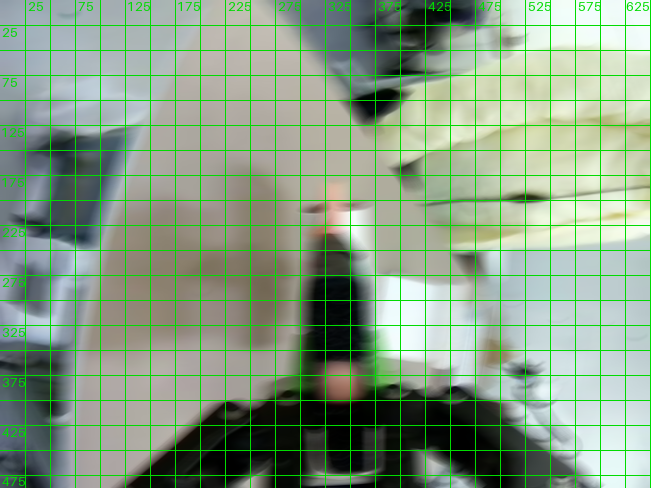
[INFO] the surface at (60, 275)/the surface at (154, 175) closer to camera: surface at (154, 175)
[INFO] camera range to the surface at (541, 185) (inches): 23.8
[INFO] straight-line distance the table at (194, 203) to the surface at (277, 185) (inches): 3.2
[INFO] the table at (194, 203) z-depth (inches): 8.6
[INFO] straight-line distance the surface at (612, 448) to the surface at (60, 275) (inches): 164.2
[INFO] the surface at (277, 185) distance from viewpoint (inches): 11.2
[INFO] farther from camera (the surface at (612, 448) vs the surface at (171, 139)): surface at (612, 448)
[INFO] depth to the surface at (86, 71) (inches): 30.6
